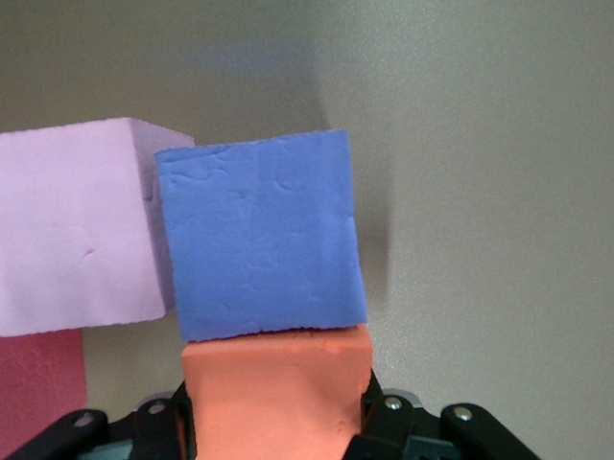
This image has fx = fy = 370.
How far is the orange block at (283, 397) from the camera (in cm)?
12.3
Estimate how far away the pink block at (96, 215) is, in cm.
11.5
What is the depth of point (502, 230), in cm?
17.2
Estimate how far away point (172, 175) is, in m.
0.11
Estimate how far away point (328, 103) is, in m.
0.17
